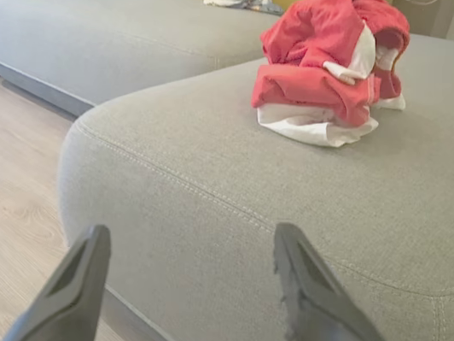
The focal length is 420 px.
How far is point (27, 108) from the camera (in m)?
1.448
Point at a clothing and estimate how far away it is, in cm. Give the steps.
Location: (337, 39)
Edges: (263, 51), (394, 64)
Size in pixels = √((394 − 263)² + (64 − 51)²) = 132 px
Real size ≈ 15.6 cm
Depth = focal length × real size / size in pixels = 420 × 15.6 / 132 = 49.6 cm
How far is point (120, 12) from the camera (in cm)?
114.7
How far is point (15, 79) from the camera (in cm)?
150.4
